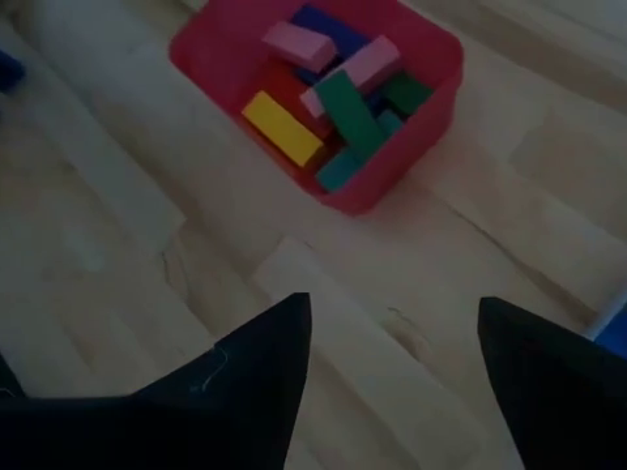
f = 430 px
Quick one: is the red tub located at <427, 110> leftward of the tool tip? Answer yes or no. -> No.
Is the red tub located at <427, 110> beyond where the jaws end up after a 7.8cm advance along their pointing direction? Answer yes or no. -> Yes.
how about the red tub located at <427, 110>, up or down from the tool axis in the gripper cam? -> Should be up.
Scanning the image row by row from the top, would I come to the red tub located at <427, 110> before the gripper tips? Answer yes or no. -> Yes.
